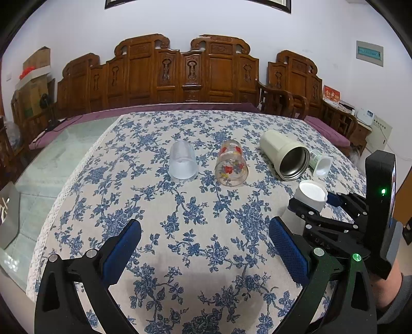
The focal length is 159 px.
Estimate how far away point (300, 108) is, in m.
0.885
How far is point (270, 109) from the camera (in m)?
1.009
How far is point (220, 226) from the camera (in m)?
0.247
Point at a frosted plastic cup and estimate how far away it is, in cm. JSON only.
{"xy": [183, 162], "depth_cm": 30.6}
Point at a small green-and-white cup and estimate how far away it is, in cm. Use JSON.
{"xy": [320, 164], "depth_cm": 35.1}
